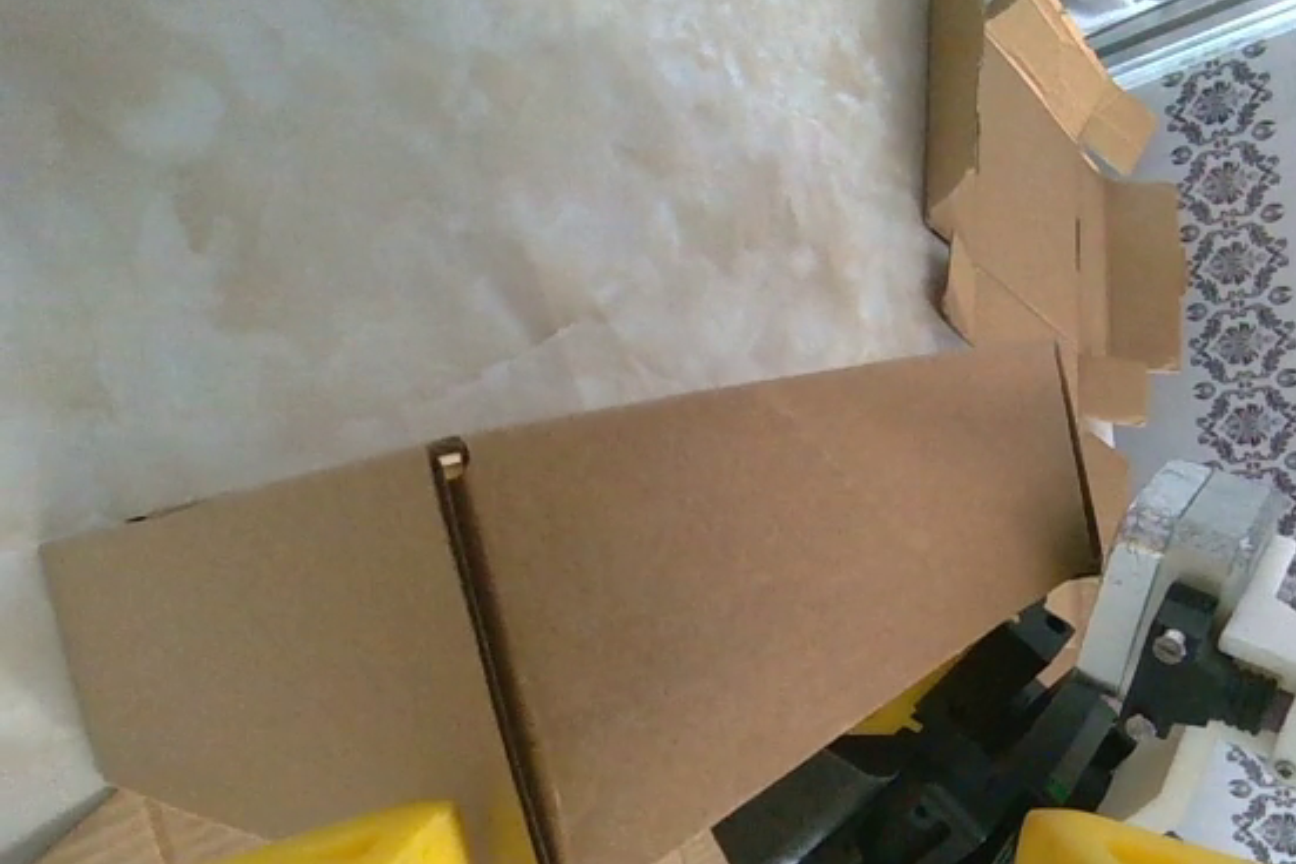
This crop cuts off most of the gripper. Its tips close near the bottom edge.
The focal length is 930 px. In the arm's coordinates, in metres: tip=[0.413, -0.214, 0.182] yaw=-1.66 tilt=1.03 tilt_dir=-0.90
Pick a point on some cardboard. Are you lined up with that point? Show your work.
Cardboard: at (581, 630)
Spot straight below the gripper: (674, 841)
Error right in the image ≈ -0.014 m
Error up in the image ≈ 0.023 m
Image right, in the arm's axes = (cos(yaw), sin(yaw)) = (cos(-1.66), sin(-1.66)) = (-0.089, -0.996)
Image up, in the arm's axes = (-sin(yaw), cos(yaw)) = (0.996, -0.089)
Move = error right × image right + error up × image up = -0.014 × (-0.089, -0.996) + 0.023 × (0.996, -0.089) = (0.024, 0.012) m
Target = tip + move = (0.413, -0.214) + (0.024, 0.012) = (0.437, -0.202) m
Length of the move = √(0.024² + 0.012²) = 0.027 m
Lined up (within 0.02 m)? 0.027 ≥ 0.02, so no
